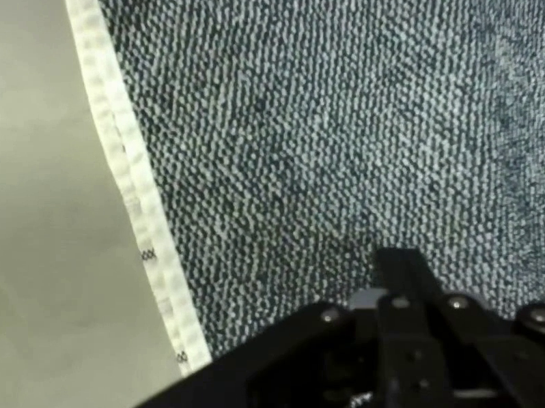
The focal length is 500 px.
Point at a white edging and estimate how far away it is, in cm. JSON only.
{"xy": [132, 182], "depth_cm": 18.5}
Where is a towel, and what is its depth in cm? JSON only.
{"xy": [318, 149], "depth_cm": 19.2}
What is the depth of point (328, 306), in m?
0.12
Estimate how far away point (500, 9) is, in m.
0.21
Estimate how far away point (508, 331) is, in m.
0.12
